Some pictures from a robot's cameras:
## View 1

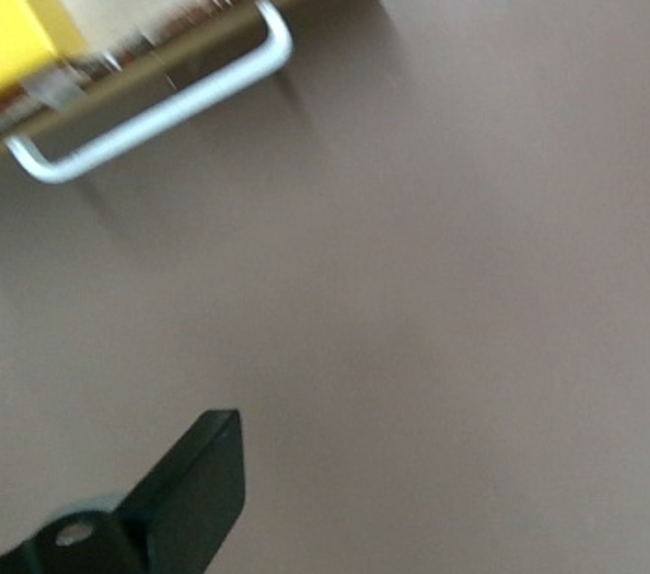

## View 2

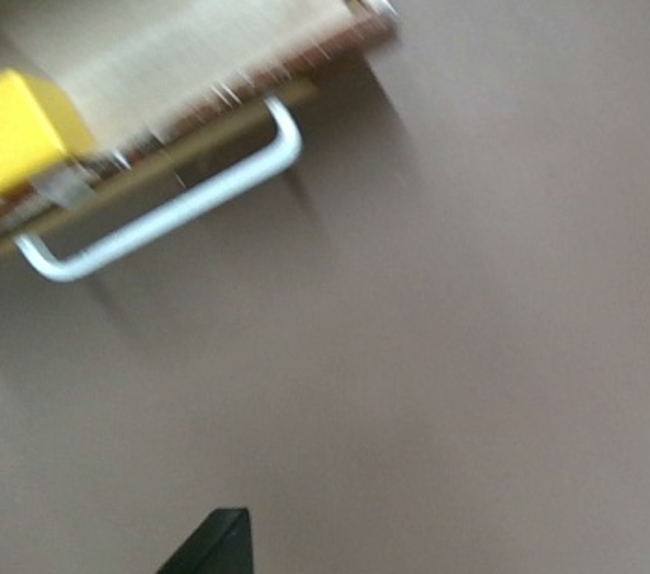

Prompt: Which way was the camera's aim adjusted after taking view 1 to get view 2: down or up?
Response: up

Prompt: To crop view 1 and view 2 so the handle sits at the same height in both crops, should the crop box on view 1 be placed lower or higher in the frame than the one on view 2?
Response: higher

